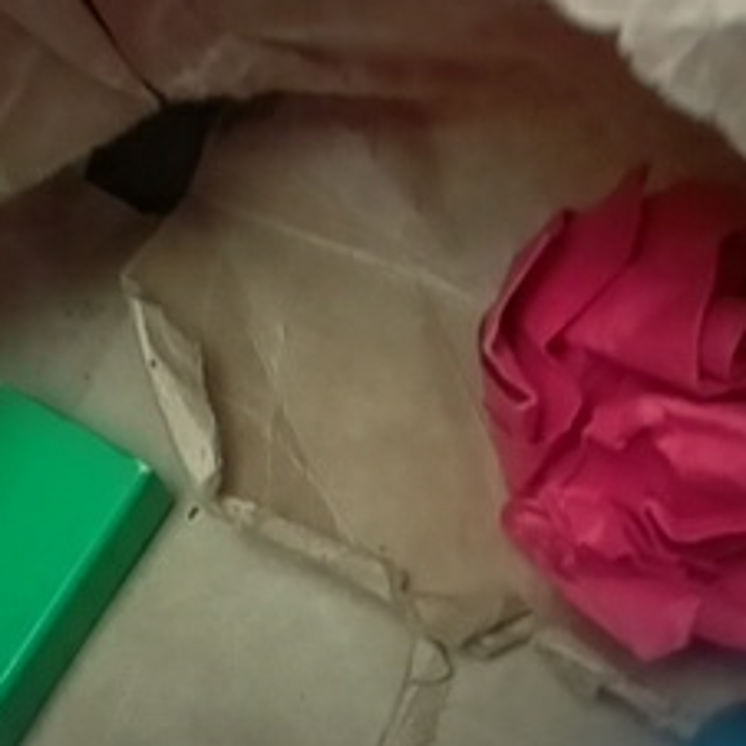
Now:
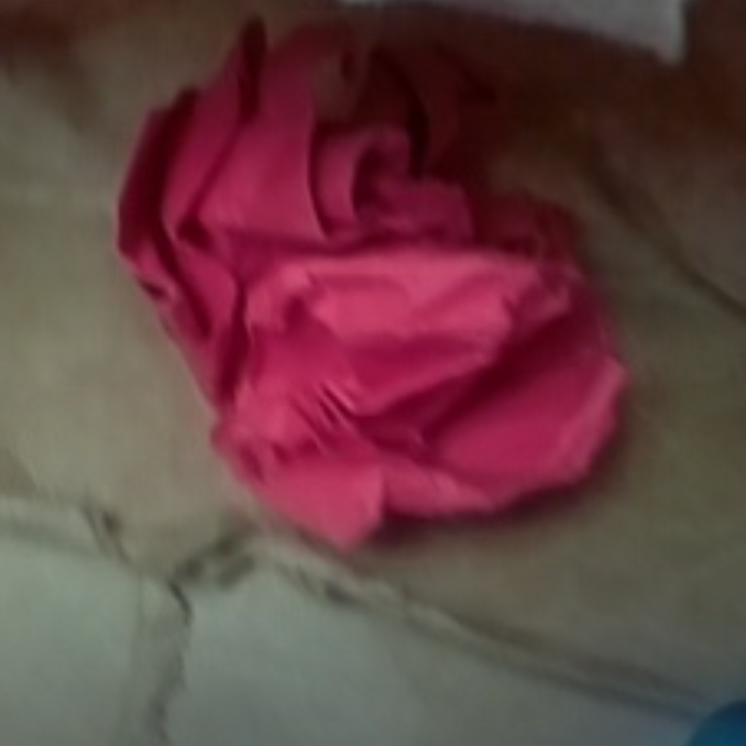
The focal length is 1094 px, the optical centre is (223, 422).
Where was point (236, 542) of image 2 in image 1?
[510, 623]
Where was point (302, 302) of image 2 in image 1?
[649, 432]
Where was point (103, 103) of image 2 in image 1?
[447, 188]
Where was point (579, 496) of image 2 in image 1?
out of view
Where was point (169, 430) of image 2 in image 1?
[461, 504]
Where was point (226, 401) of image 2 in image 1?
[527, 493]
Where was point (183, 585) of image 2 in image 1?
[454, 651]
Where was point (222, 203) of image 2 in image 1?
[595, 329]
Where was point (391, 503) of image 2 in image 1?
[697, 630]
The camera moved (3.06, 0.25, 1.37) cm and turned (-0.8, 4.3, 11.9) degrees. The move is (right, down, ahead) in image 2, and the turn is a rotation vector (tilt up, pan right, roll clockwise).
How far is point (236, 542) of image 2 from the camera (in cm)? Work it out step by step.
Match in image 1: (510, 623)
Lens distortion: small
Corrected for the turn = (510, 623) rotated by (0.8, -4.3, -11.9) degrees = (457, 550)
Disparity in x = 457 - 236 = 221 px
Pixels from centre = 457 - 223 = 234 px
Depth = (focal length · move right - pixels from centre · move ahead) / disparity = (1094 · 3.06 - 234 · 1.37) / 221 = (3347.64 - 320.58) / 221 = 3027.06 / 221 = 13.7 cm
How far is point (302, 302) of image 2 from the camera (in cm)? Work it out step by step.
Match in image 1: (649, 432)
Lens distortion: small
Corrected for the turn = (649, 432) rotated by (0.8, -4.3, -11.9) degrees = (549, 339)
Disparity in x = 549 - 302 = 247 px
Pixels from centre = 549 - 223 = 326 px
Depth = (focal length · move right - pixels from centre · move ahead) / disparity = (1094 · 3.06 - 326 · 1.37) / 247 = (3347.64 - 446.62) / 247 = 2901.02 / 247 = 11.7 cm
